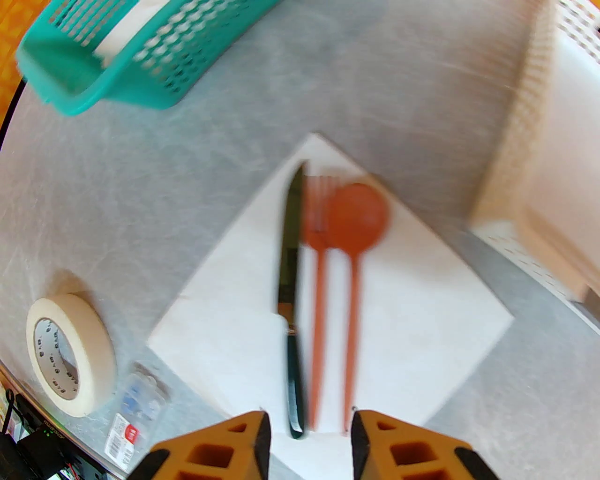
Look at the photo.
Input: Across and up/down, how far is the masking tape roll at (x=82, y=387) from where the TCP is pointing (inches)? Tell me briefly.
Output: That's 8 inches to the left and 4 inches down.
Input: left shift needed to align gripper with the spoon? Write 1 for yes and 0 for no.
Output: 0
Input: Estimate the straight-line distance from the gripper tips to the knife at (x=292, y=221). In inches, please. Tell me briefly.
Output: It's 5 inches.
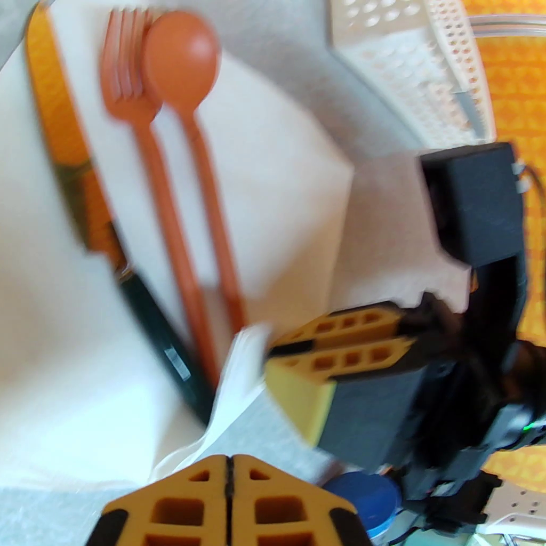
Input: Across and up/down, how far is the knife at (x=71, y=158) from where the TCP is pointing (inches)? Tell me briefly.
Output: That's 2 inches to the left and 3 inches up.
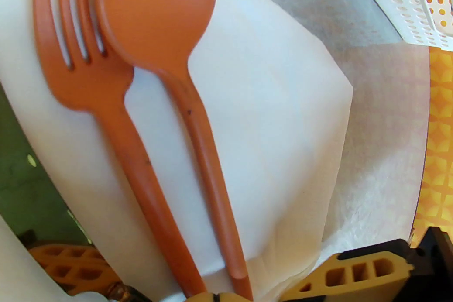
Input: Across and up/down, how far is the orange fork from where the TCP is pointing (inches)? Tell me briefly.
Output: That's 1 inch to the left and 3 inches up.
